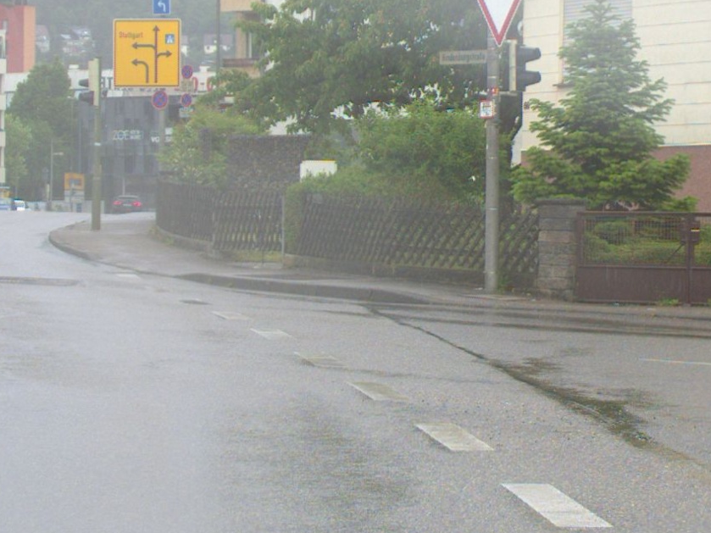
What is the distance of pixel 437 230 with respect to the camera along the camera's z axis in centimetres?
3455

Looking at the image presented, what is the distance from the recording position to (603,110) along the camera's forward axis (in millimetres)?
33199

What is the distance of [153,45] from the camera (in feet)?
208

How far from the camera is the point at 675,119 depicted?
37.4 metres

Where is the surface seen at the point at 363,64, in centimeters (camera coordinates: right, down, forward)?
(13, -297, 4299)

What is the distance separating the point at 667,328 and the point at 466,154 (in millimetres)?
10843

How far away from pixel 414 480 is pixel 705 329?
1345 cm

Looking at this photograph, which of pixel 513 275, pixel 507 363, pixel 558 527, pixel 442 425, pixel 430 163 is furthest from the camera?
pixel 430 163

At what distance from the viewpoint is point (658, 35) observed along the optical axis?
33.6 meters

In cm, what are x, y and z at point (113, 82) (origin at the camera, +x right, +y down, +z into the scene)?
(-434, -327, 5197)

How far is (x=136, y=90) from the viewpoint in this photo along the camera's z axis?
63.5 metres

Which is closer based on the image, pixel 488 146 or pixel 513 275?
pixel 513 275

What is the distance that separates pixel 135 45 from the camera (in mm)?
63312

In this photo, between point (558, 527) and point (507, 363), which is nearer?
point (558, 527)

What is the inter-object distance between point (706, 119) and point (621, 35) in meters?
3.60

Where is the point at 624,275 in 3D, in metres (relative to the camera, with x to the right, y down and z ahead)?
(2.97, 0.10, 32.04)

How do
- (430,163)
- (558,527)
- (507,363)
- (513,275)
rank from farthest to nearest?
(430,163)
(513,275)
(507,363)
(558,527)

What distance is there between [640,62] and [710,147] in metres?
3.80

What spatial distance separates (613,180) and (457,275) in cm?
224

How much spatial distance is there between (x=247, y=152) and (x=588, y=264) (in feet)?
77.5

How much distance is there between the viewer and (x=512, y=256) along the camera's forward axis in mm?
33149

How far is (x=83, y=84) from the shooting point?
63.4 meters

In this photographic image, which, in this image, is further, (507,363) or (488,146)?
(488,146)
